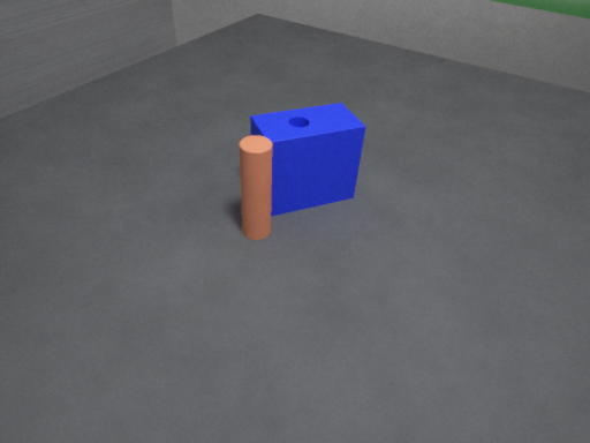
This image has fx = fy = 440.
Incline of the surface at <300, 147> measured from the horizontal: 90 deg
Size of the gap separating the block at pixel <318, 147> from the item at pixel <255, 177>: 0.7 cm
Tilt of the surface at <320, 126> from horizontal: 0 deg
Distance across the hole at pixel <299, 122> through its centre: 1.5 cm
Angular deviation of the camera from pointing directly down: 49 deg
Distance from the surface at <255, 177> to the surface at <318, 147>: 6.0 cm
